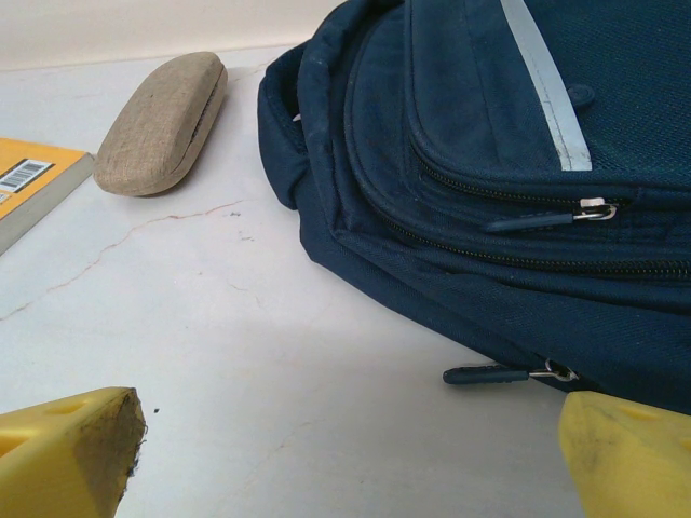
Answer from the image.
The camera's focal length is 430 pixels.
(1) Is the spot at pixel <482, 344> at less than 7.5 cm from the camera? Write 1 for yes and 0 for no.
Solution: 0
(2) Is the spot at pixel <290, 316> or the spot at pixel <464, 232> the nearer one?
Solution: The spot at pixel <464, 232>.
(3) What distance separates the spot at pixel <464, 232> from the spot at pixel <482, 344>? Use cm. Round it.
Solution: Approx. 4 cm.
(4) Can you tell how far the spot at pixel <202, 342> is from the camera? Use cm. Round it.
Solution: Approx. 20 cm.
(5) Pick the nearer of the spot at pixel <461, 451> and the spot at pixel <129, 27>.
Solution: The spot at pixel <461, 451>.
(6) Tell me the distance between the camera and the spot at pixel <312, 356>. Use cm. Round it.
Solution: Approx. 18 cm.
